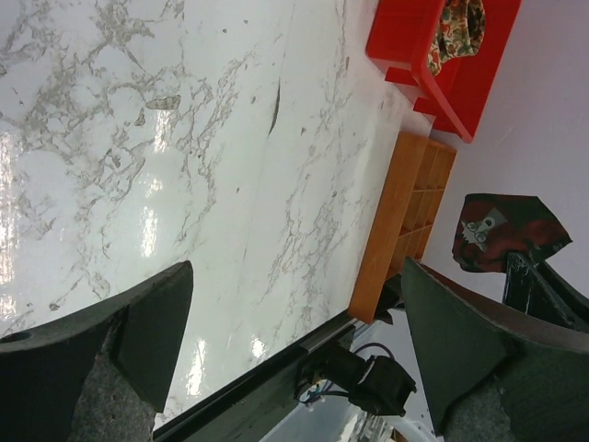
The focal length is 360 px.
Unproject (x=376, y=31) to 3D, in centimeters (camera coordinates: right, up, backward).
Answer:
(8.9, 22.0, -41.4)

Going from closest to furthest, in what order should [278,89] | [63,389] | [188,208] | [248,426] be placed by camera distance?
[63,389] → [188,208] → [278,89] → [248,426]

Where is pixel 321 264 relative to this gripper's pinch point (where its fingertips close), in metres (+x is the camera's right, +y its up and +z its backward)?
(0.033, -0.043, -0.375)

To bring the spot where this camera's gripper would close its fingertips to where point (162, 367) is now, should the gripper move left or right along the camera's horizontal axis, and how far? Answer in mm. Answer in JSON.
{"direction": "left", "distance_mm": 43}

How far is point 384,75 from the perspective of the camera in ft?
1.597

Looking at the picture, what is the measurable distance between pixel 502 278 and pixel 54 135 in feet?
2.686

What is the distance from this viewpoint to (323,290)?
0.559 m

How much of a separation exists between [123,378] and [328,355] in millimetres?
583

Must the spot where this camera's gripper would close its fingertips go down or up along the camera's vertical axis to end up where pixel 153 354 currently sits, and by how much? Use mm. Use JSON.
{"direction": "down", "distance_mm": 22}

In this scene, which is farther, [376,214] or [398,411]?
[376,214]

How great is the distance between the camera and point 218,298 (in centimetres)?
35.4

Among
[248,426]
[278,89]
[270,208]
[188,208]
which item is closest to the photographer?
[188,208]

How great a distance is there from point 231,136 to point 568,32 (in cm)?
72.2

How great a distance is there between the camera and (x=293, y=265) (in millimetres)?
454

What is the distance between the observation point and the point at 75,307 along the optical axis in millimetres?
235

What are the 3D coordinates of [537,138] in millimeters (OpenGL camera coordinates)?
(469, 166, -706)

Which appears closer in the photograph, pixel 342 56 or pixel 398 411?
pixel 342 56

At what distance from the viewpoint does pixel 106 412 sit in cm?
8.3

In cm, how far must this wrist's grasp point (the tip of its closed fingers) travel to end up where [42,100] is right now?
15.7

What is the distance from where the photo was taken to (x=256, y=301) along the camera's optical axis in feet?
1.354

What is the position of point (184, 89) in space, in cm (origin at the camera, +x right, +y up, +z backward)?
(-7.9, 9.1, -24.7)

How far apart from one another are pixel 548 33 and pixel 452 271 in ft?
1.664

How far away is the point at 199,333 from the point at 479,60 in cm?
73.2

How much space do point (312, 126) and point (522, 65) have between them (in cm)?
57.3

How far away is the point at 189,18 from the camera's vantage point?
23.3 cm

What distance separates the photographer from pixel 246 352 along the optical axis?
0.433 meters

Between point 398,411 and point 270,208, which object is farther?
point 398,411
